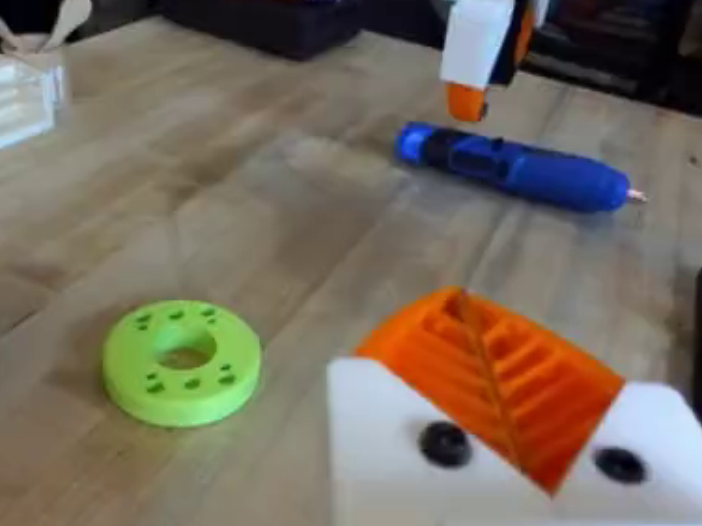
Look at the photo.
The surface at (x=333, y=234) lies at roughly 0.54 meters from the camera.
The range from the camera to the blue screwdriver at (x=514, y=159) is 0.62 meters.
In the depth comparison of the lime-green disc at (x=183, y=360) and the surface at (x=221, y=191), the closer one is the lime-green disc at (x=183, y=360).
